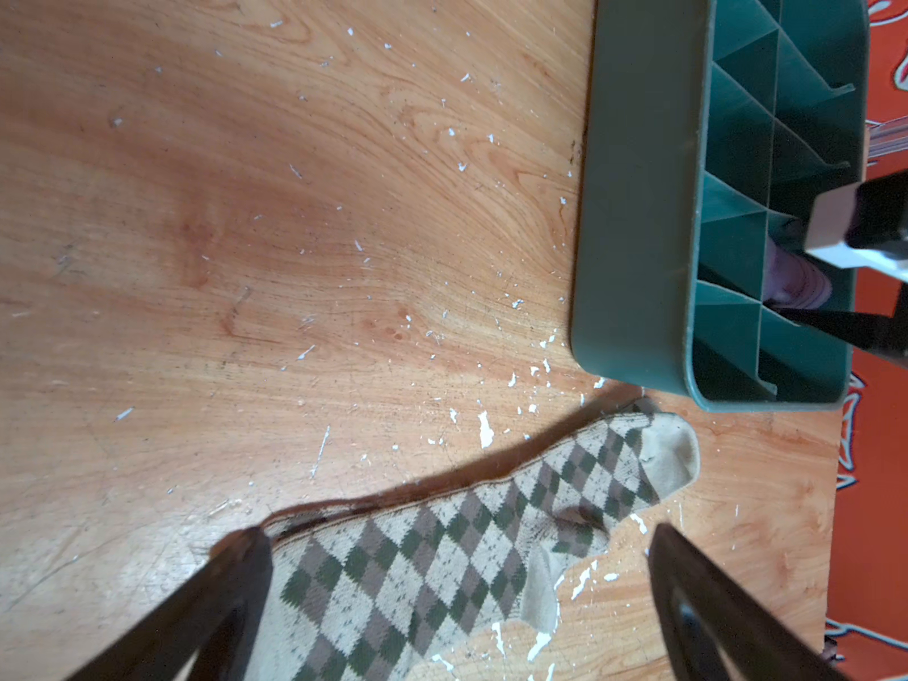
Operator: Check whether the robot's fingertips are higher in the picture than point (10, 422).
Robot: no
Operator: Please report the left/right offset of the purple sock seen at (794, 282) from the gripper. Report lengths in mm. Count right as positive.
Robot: 259
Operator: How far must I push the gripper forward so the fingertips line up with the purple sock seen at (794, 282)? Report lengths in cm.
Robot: 20.5
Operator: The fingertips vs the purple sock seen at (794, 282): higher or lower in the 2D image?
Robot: lower
